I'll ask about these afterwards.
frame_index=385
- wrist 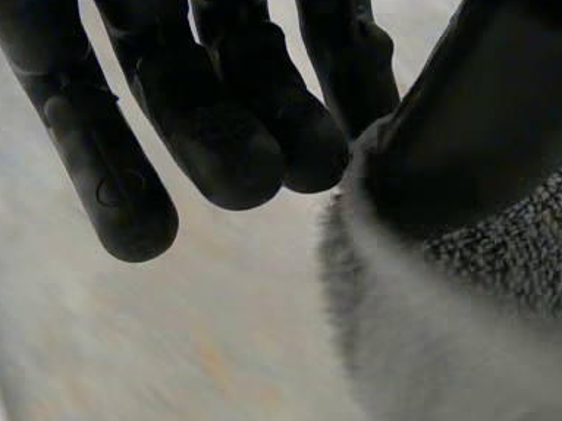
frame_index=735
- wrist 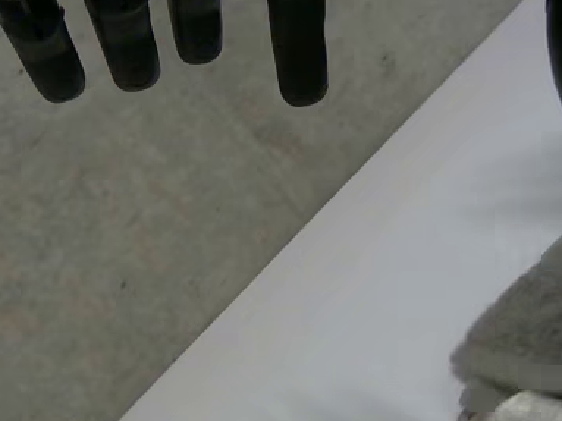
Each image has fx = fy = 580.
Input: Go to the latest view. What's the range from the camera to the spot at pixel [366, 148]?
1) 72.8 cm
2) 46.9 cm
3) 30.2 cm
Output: 1) 72.8 cm
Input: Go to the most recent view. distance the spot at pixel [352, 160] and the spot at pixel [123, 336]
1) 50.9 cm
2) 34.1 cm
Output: 2) 34.1 cm
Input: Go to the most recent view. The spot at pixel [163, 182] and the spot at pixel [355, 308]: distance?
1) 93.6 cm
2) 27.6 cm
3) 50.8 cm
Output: 2) 27.6 cm
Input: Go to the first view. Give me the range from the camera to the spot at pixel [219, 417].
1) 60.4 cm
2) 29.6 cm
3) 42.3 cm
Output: 1) 60.4 cm
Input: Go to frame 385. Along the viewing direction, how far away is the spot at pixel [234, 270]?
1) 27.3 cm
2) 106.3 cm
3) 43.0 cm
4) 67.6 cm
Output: 4) 67.6 cm
